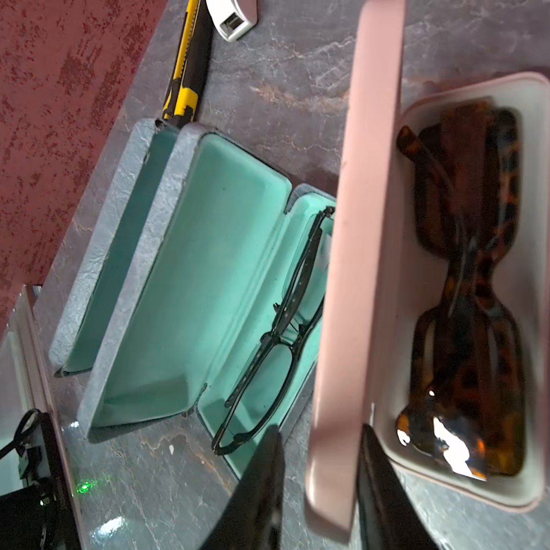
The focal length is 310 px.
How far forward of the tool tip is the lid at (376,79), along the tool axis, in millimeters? 51 millimeters
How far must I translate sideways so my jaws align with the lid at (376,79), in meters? 0.018 meters to the right
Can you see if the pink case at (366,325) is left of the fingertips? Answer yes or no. no
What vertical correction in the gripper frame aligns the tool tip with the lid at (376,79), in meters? 0.095 meters up
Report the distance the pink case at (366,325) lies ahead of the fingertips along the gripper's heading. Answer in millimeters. 11 millimeters
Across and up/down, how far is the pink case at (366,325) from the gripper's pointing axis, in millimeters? 14 millimeters to the right, 35 millimeters up
